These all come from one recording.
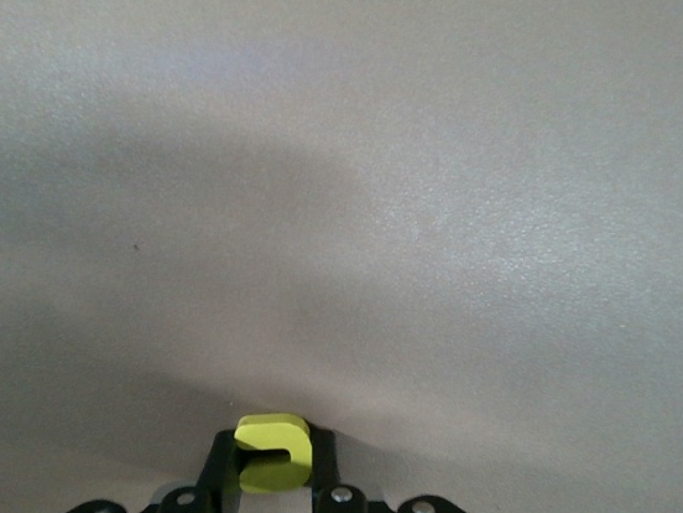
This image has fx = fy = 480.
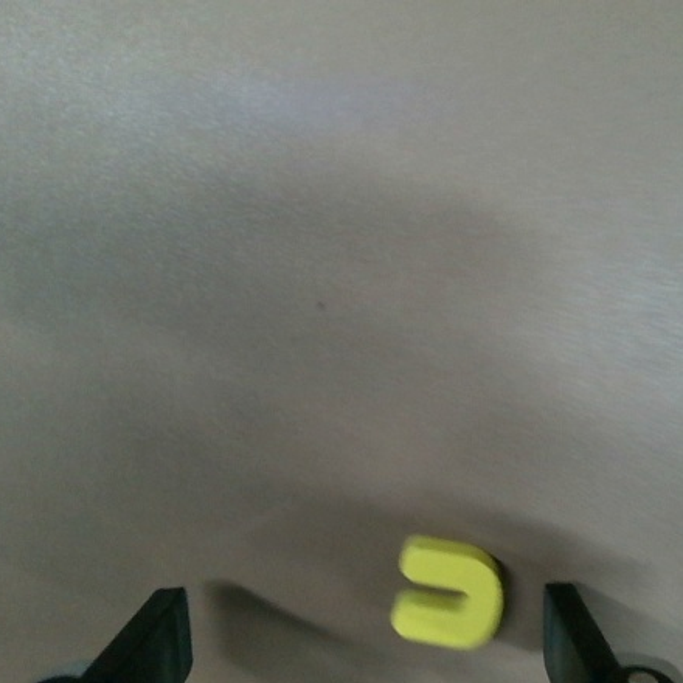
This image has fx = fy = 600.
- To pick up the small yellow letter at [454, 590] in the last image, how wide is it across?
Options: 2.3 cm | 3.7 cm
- 2.3 cm
